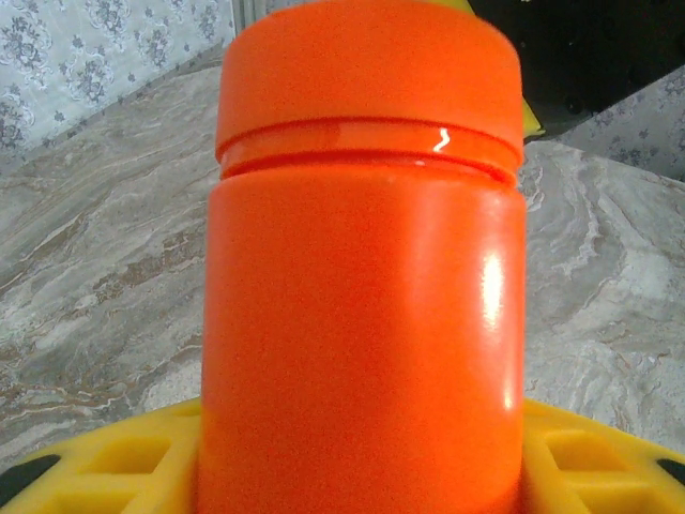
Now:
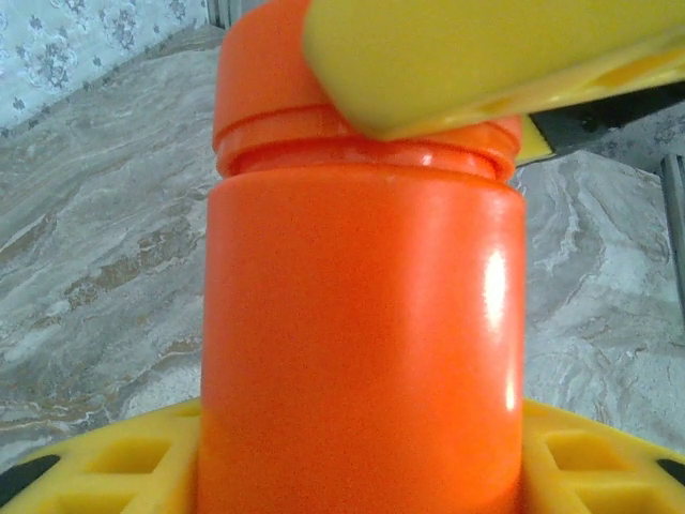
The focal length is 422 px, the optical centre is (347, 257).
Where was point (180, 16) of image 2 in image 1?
[209, 36]
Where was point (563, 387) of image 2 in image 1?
[580, 390]
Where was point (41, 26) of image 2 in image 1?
[82, 45]
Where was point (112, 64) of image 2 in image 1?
[145, 80]
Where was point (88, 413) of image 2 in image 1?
[110, 400]
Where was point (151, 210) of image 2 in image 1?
[176, 213]
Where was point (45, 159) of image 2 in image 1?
[80, 166]
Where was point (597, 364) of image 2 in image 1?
[617, 368]
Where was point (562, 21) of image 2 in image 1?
out of view
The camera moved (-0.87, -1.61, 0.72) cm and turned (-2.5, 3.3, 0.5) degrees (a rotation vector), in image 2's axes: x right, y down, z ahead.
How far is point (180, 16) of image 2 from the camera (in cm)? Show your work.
In image 1: (209, 36)
Lens distortion: small
Without the rotation = (209, 36) rotated by (2.5, -3.3, -0.5) degrees = (176, 8)
Shift in y = 8 - 16 = -8 px, too small to triangulate
Depth by eye ~ 63.3 cm
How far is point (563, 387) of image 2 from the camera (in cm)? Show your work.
In image 1: (580, 390)
Lens distortion: small
Without the rotation = (580, 390) rotated by (2.5, -3.3, -0.5) degrees = (548, 365)
Shift in y = 365 - 387 = -22 px
Pixels from centre = 365 - 257 = 108 px
Depth = (focal length * move down - pixels from centre * move ahead) / shift = (422 * (-1.61) - 108 * 0.72) / (-22) = (-679.42 - 77.76) / (-22) = -757.18 / (-22) = 34.4 cm
